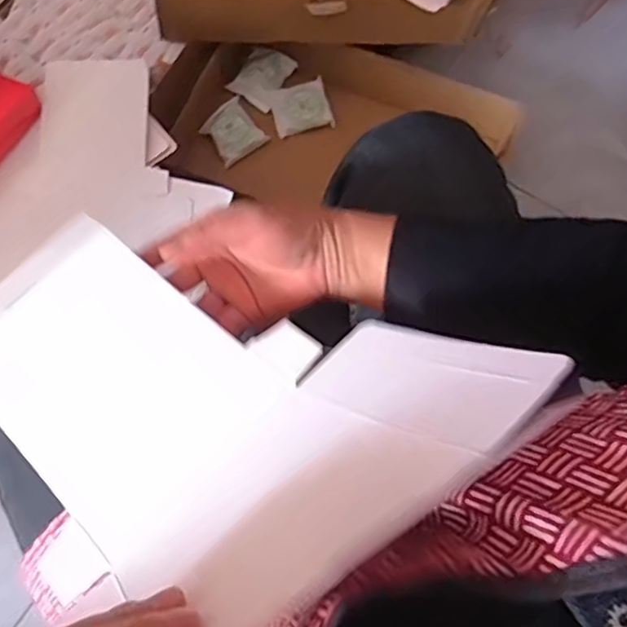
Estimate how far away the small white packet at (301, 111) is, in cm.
98.5
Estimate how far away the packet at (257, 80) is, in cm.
100.9
